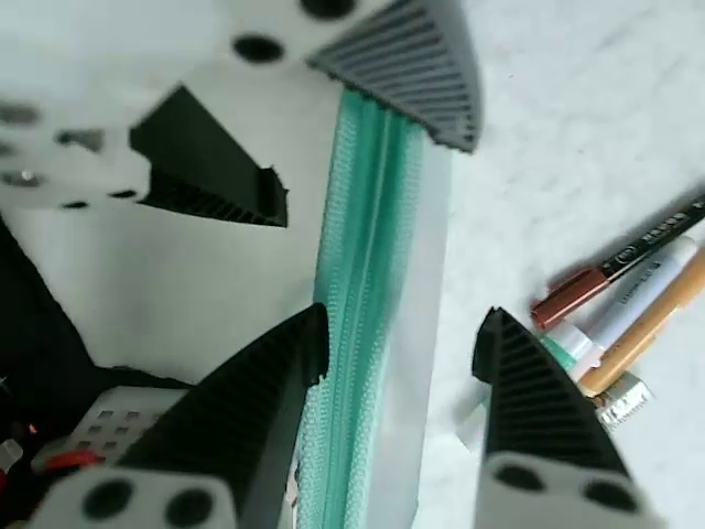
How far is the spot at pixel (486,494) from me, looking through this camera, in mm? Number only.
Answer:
74
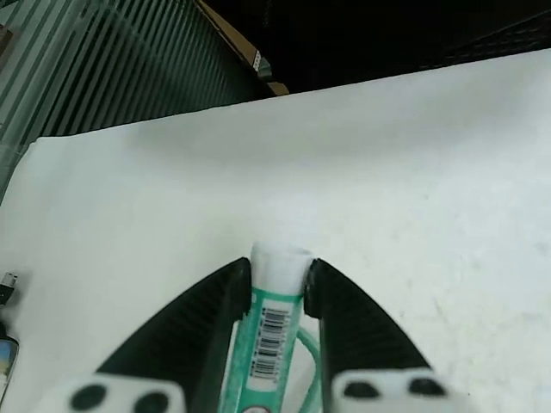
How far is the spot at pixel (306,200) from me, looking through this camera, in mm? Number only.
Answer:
402
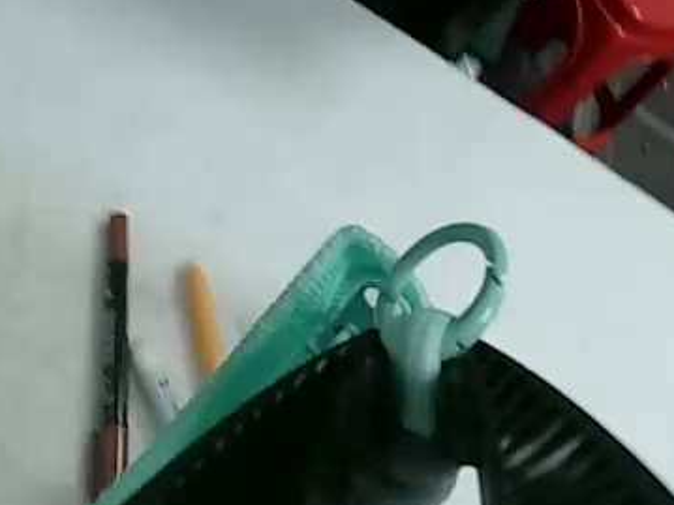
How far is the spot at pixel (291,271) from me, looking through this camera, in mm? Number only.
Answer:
455
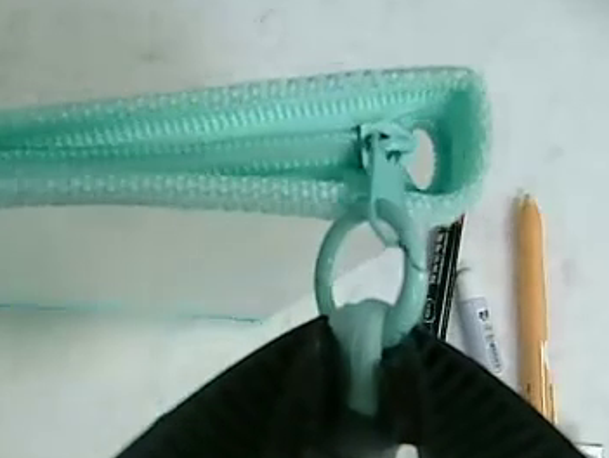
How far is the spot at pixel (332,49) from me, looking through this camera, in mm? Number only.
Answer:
365
